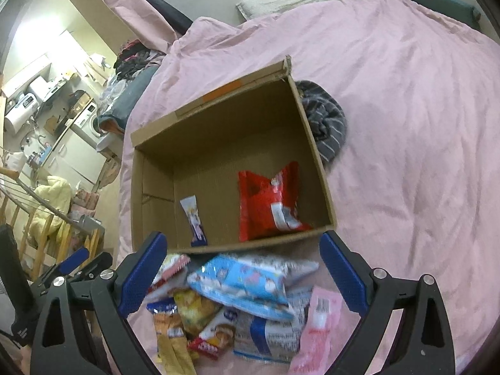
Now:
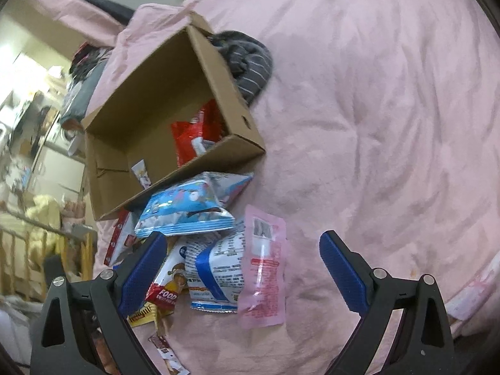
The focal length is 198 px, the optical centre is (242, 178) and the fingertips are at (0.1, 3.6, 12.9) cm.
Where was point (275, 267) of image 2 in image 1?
[326, 334]
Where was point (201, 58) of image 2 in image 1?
[304, 122]
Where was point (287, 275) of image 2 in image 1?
[334, 339]
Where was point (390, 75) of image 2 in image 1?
[450, 172]
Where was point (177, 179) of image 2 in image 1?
[250, 250]
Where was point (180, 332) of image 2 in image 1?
[215, 374]
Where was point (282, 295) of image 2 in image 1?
[326, 355]
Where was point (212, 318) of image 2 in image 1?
[254, 368]
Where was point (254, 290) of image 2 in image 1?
[305, 354]
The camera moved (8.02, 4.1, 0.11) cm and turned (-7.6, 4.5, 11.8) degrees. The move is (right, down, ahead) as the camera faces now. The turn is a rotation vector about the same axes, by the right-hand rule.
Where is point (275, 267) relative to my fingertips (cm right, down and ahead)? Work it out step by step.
In image 1: (326, 334)
Lens distortion: too large to triangulate
Depth: about 16.5 cm
Right of the camera: about 3.0 cm
Down from the camera: about 8.1 cm
Offset = (right, down, depth) - fingertips = (3.0, 8.1, 16.5) - (0.1, 3.6, 12.9) = (2.9, 4.5, 3.6) cm
Between the fingers? no
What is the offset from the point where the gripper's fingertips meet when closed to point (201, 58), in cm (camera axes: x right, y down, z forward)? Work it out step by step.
In image 1: (304, 122)
Lens distortion: too large to triangulate
Depth: about 18.0 cm
Right of the camera: about -4.4 cm
Down from the camera: about -12.7 cm
Offset = (right, down, depth) - fingertips = (-4.4, -12.7, 18.0) - (0.1, 3.6, 12.9) = (-4.5, -16.3, 5.1) cm
Between the fingers? no
